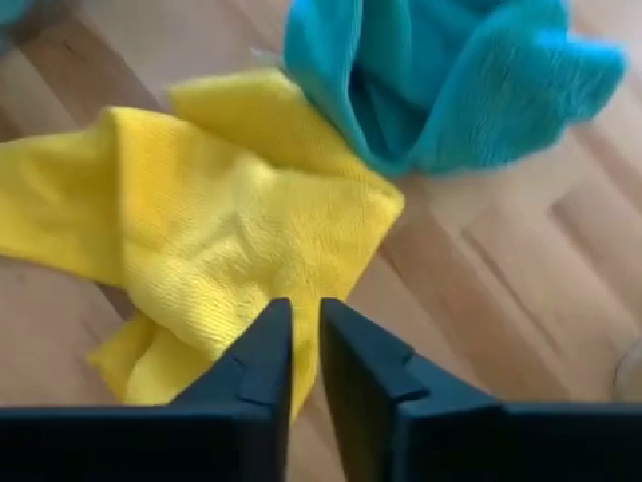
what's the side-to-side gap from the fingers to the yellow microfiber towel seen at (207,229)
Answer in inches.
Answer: Estimate: 1.6 inches to the left.
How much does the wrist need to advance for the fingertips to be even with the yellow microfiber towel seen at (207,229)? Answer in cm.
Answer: Estimated 10.3 centimetres.
